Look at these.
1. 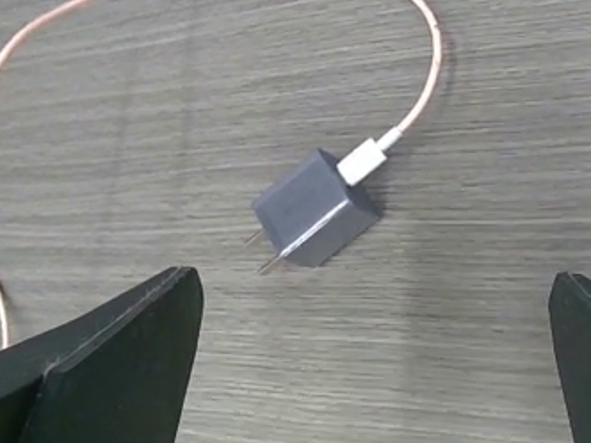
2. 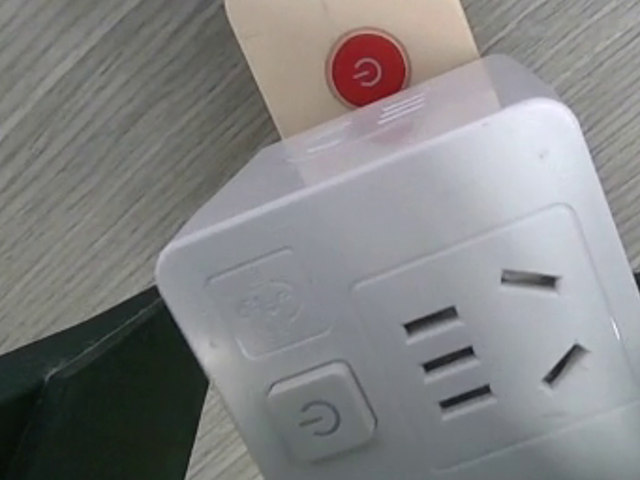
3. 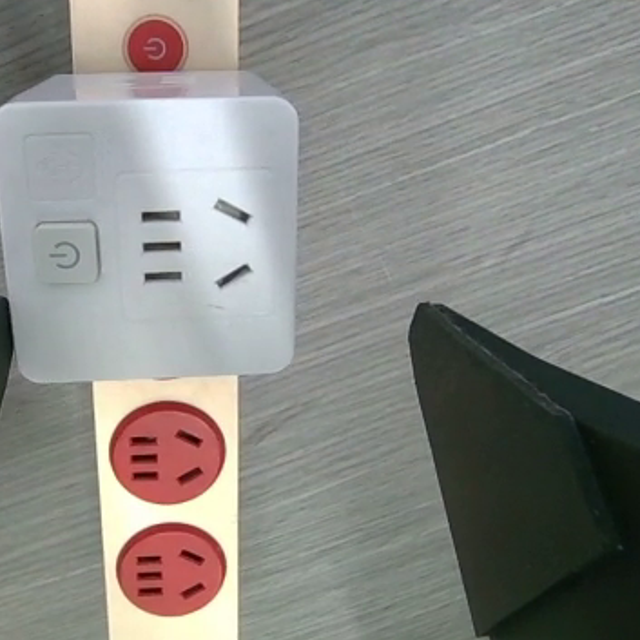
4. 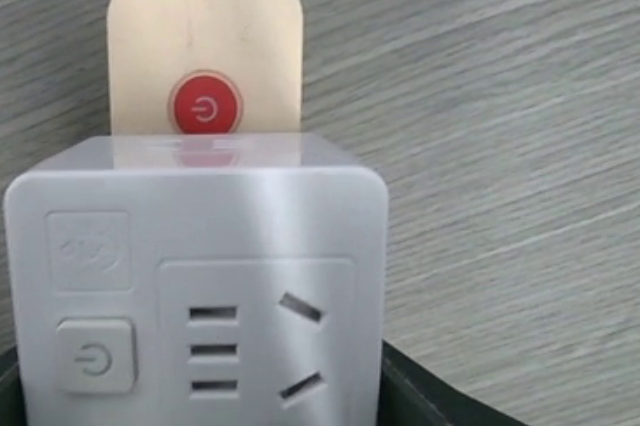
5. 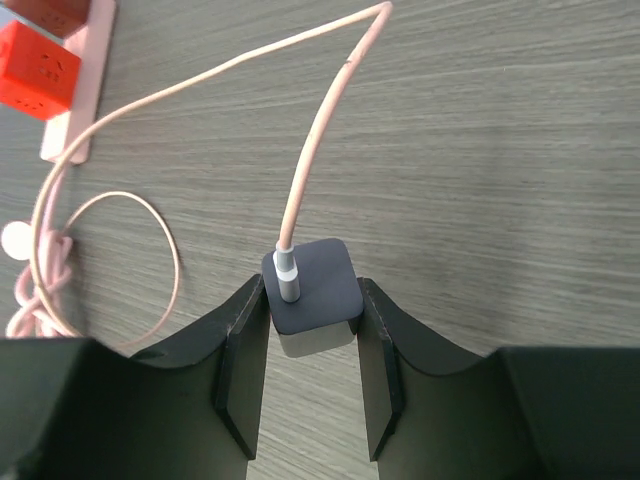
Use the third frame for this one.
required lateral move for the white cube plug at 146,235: left
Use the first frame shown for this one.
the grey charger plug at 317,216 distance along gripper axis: 2.8 inches
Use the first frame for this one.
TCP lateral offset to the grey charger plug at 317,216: left by 0.8 inches
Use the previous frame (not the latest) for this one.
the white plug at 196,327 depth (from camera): 4.3 inches
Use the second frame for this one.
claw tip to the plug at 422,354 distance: 2.0 inches
